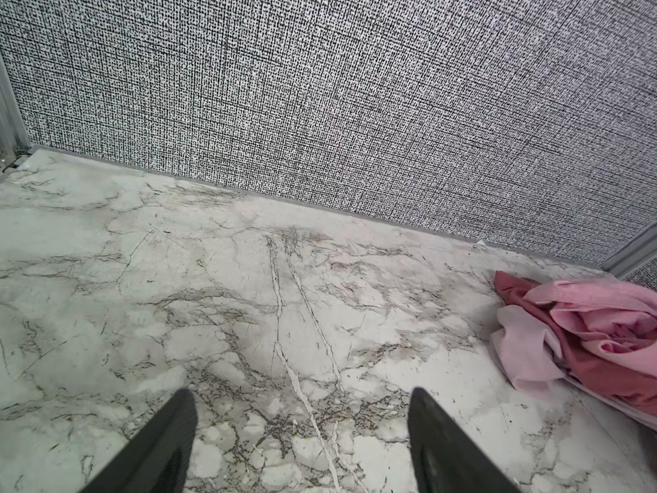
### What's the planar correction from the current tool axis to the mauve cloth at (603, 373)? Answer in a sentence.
It's 352 mm right and 193 mm down.

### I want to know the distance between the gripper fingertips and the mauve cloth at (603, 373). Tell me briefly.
435 mm from the fingertips.

